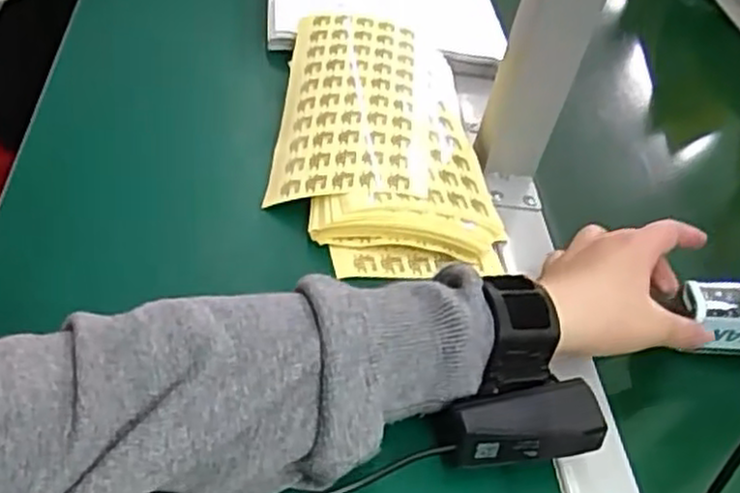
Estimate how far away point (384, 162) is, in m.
0.509
